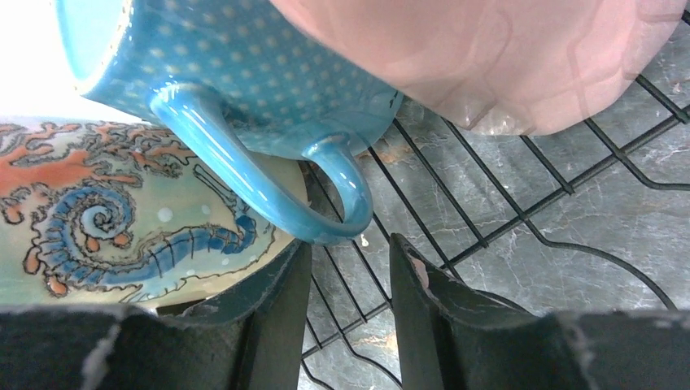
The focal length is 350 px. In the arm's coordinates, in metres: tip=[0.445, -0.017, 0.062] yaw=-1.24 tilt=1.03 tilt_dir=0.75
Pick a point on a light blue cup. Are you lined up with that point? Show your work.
Light blue cup: pixel (204, 65)
Where the gripper would land, going straight down: (395, 231)
Offset right in the picture ≈ 0.003 m
Offset up in the picture ≈ 0.053 m
Picture right, in the arm's axes = (cos(yaw), sin(yaw)) = (cos(-1.24), sin(-1.24)) = (0.325, -0.946)
Picture up, in the arm's axes = (-sin(yaw), cos(yaw)) = (0.946, 0.325)
Move = offset right · picture right + offset up · picture up = 0.003 · (0.325, -0.946) + 0.053 · (0.946, 0.325) = (0.051, 0.014) m
Goal = tip + move = (0.445, -0.017) + (0.051, 0.014) = (0.496, -0.003) m
Length of the move = √(0.051² + 0.014²) = 0.053 m
Lined up (within 0.02 m)? 0.053 ≥ 0.02, so no
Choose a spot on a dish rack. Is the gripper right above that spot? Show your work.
Dish rack: pixel (667, 118)
Where the gripper would land, going straight down: (395, 231)
Offset right in the picture ≈ 0.110 m
Offset up in the picture ≈ 0.045 m
Picture right, in the arm's axes = (cos(yaw), sin(yaw)) = (cos(-1.24), sin(-1.24)) = (0.325, -0.946)
Picture up, in the arm's axes = (-sin(yaw), cos(yaw)) = (0.946, 0.325)
Move = offset right · picture right + offset up · picture up = 0.110 · (0.325, -0.946) + 0.045 · (0.946, 0.325) = (0.078, -0.089) m
Goal = tip + move = (0.445, -0.017) + (0.078, -0.089) = (0.523, -0.106) m
Length of the move = √(0.078² + (-0.089)²) = 0.118 m
Lined up (within 0.02 m)? 0.118 ≥ 0.02, so no
